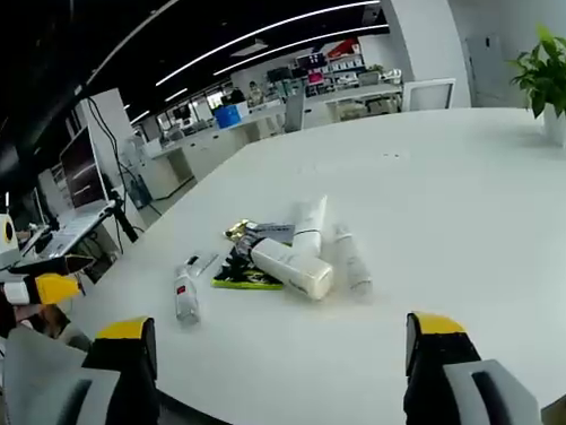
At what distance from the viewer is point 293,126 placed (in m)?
2.110

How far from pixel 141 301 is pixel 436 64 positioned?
2.931 m

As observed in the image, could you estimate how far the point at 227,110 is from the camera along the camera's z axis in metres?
2.669

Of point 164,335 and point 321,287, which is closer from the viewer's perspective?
point 321,287

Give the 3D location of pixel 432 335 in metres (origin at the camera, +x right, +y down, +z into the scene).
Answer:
(0.060, 0.049, 0.072)

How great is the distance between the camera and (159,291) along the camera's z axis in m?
0.368

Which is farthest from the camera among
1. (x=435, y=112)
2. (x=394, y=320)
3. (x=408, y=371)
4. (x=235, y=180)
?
(x=435, y=112)

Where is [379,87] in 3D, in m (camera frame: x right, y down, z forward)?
(1.169, -1.515, 2.438)

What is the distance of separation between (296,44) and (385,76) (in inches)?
103.42

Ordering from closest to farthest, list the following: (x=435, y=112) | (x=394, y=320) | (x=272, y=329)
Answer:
(x=394, y=320), (x=272, y=329), (x=435, y=112)

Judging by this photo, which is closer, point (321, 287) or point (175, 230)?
point (321, 287)

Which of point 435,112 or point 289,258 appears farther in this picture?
point 435,112

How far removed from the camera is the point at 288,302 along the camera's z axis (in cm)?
27.7

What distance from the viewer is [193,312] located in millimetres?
276

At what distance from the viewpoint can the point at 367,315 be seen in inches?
8.81

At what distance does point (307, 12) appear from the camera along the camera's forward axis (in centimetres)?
347.2

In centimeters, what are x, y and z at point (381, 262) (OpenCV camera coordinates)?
(12.5, 6.4, 28.1)

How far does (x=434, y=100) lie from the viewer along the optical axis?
983 mm

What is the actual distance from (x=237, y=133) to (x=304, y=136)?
1967mm

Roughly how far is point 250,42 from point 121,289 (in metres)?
6.058

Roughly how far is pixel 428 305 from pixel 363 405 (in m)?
0.123

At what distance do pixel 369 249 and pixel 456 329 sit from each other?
24.5cm

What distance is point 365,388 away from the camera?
0.156 metres
